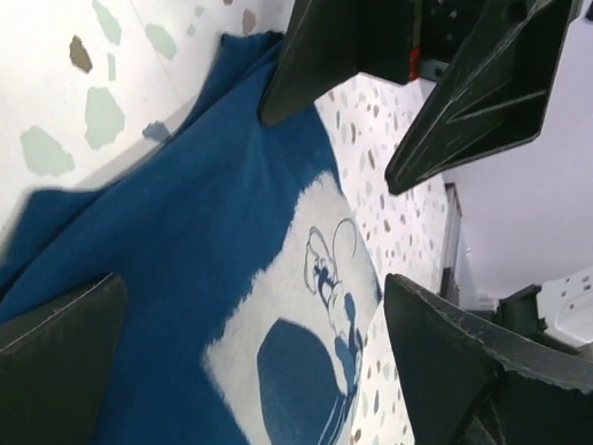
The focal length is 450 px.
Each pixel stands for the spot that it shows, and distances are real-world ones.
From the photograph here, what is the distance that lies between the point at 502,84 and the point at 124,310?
0.182 meters

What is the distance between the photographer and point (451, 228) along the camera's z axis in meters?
0.769

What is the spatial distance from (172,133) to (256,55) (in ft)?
0.294

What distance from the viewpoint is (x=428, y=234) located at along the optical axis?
627mm

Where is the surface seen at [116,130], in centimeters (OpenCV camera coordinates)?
(-6.9, -3.5, 16.6)

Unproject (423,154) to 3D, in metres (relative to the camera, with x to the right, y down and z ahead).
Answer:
(0.053, -0.028, 0.186)

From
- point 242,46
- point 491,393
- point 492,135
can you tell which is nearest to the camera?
point 491,393

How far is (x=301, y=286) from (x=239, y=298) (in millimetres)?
50

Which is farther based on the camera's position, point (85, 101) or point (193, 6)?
point (193, 6)

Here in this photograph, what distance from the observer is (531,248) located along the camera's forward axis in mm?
857

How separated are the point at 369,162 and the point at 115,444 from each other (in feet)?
1.131

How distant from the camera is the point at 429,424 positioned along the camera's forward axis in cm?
11.0

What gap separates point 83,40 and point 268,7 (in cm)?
15.6

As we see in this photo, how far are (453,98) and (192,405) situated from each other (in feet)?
0.502

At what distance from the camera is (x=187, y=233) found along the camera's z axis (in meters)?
0.172

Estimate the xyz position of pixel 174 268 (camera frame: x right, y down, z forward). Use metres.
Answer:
(-0.045, 0.017, 0.164)

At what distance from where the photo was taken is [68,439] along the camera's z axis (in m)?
0.106

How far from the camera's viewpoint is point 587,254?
825 mm

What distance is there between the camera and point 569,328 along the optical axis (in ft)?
1.670

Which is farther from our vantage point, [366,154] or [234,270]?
[366,154]

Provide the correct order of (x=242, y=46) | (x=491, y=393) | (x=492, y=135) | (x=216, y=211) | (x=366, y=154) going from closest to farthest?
1. (x=491, y=393)
2. (x=216, y=211)
3. (x=492, y=135)
4. (x=242, y=46)
5. (x=366, y=154)

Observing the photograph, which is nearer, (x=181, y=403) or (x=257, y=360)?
(x=181, y=403)

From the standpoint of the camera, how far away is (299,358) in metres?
0.214
